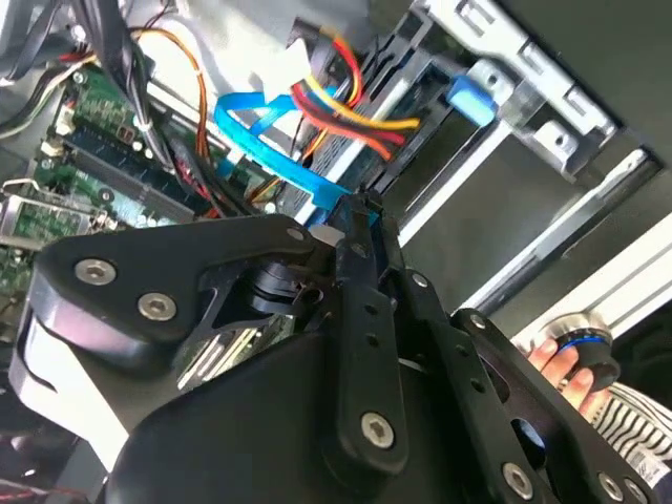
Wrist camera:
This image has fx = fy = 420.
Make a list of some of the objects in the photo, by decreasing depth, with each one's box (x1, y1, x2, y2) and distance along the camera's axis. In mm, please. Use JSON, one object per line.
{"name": "green motherboard", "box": [0, 67, 197, 297], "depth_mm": 291}
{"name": "black cable bundle", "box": [0, 68, 64, 134], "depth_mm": 262}
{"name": "black cable bundle", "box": [196, 159, 258, 215], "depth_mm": 249}
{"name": "black cable bundle", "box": [167, 133, 226, 217], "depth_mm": 239}
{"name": "black cable bundle", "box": [70, 0, 176, 172], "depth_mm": 169}

